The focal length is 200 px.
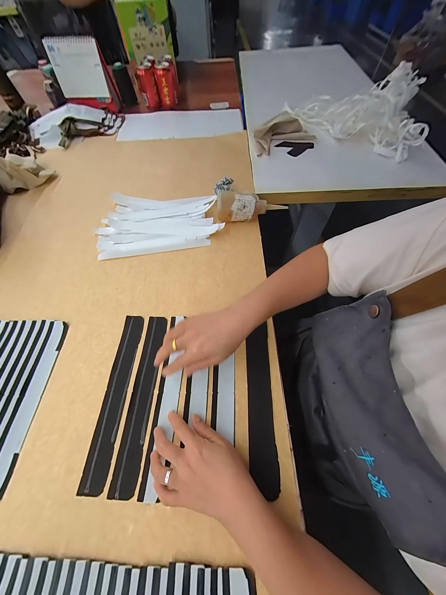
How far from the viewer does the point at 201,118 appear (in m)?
0.778

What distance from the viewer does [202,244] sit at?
1.551ft

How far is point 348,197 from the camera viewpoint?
54.7 cm

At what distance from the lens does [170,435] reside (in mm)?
300

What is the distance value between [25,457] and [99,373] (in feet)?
0.459

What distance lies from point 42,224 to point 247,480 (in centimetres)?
69.4

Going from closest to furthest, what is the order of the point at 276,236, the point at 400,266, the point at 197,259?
the point at 400,266 → the point at 197,259 → the point at 276,236

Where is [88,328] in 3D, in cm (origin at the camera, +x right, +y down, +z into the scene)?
(-25.7, 5.8, 39.0)

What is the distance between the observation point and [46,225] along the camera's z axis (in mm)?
521

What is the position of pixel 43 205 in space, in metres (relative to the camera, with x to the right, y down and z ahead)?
(-0.487, -0.249, 0.555)

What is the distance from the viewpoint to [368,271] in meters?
0.246

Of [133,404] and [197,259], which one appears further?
[197,259]

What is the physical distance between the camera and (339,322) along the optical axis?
0.904ft

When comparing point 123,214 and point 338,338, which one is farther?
point 123,214

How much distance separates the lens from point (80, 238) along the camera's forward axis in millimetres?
496

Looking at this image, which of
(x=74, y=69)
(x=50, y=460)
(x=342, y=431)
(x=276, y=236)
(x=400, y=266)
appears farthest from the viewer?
(x=276, y=236)

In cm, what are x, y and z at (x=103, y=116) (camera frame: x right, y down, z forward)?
(-42.3, -63.9, 72.1)

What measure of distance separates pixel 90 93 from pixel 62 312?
86.0 cm

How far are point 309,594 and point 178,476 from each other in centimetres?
15.9

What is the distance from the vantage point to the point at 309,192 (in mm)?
537

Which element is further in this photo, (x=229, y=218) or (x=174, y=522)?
(x=229, y=218)

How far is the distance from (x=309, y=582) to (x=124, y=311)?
42.6cm

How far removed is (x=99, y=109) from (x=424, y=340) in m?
1.124
